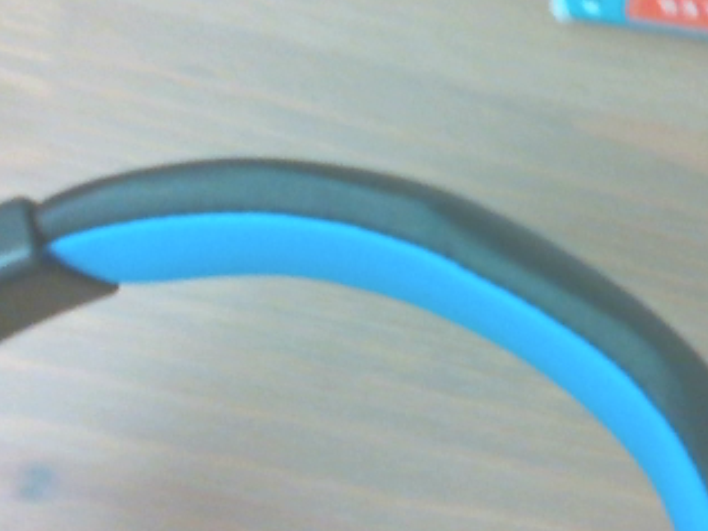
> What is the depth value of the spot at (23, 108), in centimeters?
approx. 28.2cm
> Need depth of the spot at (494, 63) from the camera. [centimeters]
approx. 26.9cm
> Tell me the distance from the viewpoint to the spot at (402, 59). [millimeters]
approx. 271mm
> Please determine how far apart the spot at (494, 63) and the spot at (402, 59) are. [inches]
approx. 0.7in
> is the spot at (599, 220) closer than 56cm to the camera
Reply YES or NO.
YES
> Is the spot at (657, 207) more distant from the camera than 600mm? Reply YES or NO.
NO
